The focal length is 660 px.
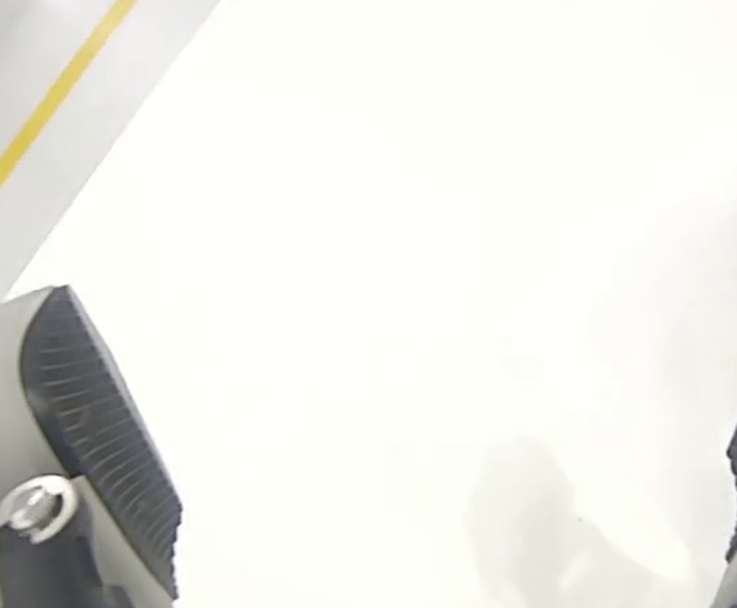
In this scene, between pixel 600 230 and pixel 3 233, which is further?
pixel 3 233

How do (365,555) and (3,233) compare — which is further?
(3,233)

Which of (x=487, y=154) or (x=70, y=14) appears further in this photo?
(x=70, y=14)

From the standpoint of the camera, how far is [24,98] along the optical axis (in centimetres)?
201.2

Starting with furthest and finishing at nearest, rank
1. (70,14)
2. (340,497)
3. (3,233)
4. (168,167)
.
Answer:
1. (70,14)
2. (3,233)
3. (168,167)
4. (340,497)

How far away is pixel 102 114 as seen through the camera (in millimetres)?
1782

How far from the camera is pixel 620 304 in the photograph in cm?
23.3

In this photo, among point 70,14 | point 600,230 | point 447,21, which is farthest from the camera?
point 70,14

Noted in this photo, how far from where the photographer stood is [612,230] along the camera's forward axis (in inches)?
9.56

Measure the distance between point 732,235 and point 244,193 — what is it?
0.765ft

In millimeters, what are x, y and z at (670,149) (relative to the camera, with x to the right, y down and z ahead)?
(115, -60, 240)

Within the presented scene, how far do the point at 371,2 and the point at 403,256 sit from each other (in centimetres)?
14.9

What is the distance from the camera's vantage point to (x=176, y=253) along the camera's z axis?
359 mm

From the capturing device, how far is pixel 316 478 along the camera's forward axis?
0.28 meters

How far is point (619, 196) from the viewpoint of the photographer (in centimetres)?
24.5

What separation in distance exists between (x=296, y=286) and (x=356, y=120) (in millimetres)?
87

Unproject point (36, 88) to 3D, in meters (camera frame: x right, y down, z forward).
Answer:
(-0.951, -0.618, 1.994)

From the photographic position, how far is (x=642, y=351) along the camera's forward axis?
225mm

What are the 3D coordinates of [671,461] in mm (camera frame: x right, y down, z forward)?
(102, 53, 209)

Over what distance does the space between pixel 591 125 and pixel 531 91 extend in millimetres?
34

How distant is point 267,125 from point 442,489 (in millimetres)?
211

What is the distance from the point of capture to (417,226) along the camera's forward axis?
0.947 feet

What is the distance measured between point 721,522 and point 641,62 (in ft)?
0.59
